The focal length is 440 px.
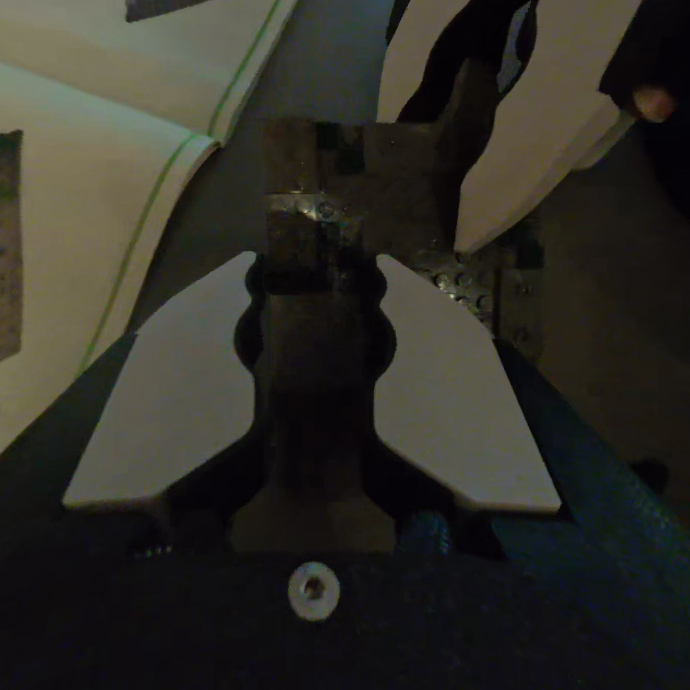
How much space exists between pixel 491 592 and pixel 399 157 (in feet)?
0.407

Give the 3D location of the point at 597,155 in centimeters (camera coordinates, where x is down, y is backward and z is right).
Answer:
(-6.5, -14.2, 8.4)

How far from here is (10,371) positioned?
0.153m

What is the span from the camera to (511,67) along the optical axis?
21.0 centimetres

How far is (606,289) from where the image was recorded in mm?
198

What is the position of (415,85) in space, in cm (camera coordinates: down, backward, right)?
(-8.8, -13.6, 2.3)

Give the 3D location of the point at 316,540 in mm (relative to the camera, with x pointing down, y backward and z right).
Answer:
(65, -162, -11)

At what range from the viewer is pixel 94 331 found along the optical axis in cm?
15.8

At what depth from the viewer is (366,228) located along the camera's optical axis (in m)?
0.140

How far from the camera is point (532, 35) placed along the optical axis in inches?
4.54

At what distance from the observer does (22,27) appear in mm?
175

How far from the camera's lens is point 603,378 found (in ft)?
0.625

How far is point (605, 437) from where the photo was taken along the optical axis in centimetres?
18.6
